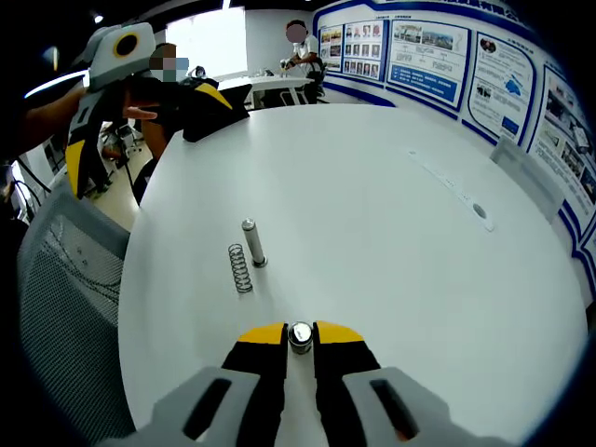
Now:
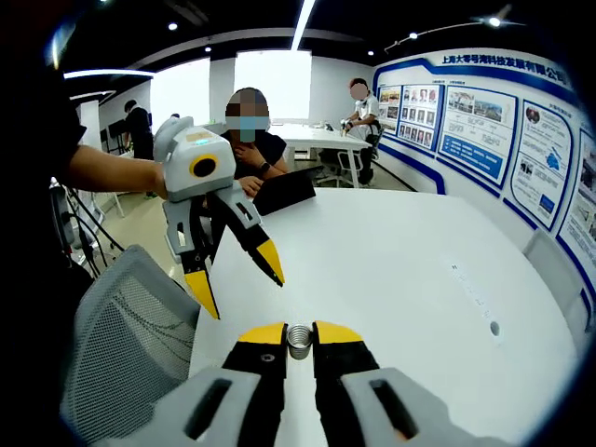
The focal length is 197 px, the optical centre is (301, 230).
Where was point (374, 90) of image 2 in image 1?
[315, 33]
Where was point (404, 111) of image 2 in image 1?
[347, 47]
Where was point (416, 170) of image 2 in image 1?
[366, 102]
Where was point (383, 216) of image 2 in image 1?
[323, 120]
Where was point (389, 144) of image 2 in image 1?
[335, 81]
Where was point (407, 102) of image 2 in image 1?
[350, 39]
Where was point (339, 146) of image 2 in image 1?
[280, 85]
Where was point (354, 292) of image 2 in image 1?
[294, 177]
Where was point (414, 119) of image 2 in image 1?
[359, 54]
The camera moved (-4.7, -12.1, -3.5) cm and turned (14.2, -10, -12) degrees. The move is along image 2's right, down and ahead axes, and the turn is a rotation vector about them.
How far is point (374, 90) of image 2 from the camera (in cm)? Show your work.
Same point in image 1: (315, 33)
Lens distortion: too large to triangulate
Estimated depth ≈ 342.5 cm
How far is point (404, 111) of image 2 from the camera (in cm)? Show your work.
Same point in image 1: (347, 47)
Lens distortion: too large to triangulate
Estimated depth ≈ 263.3 cm
